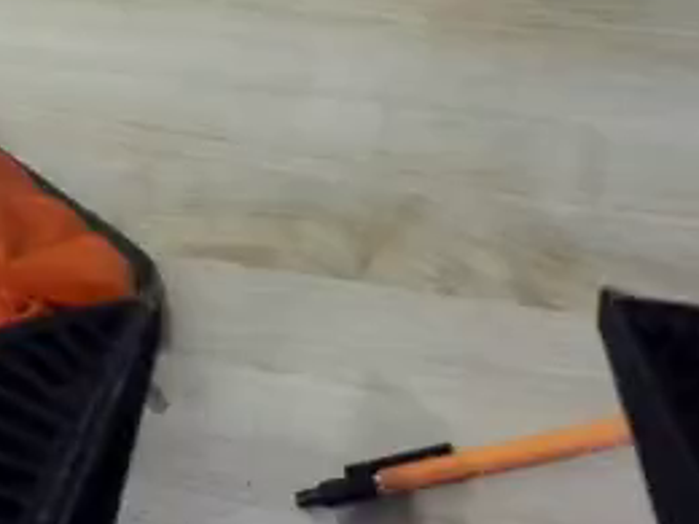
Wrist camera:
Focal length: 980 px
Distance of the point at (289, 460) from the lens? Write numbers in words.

Forty centimetres

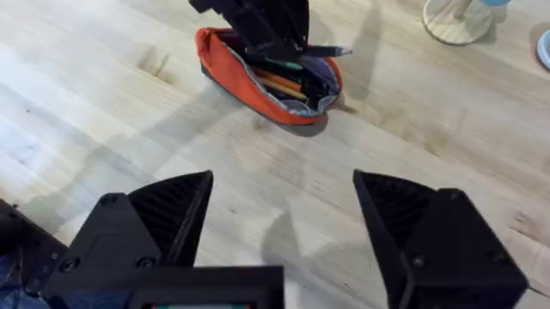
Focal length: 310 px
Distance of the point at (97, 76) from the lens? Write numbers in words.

Fifty-three centimetres

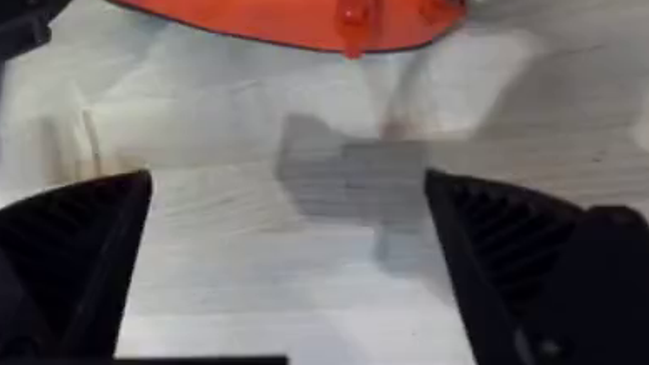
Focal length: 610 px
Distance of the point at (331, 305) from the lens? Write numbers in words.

Thirty-six centimetres

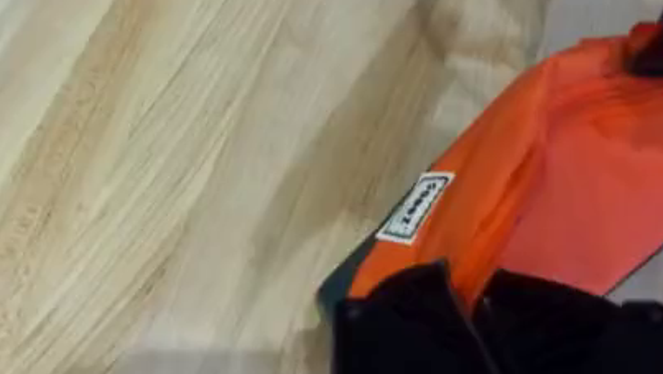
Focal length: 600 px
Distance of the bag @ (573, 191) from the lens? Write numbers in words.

Twenty-three centimetres

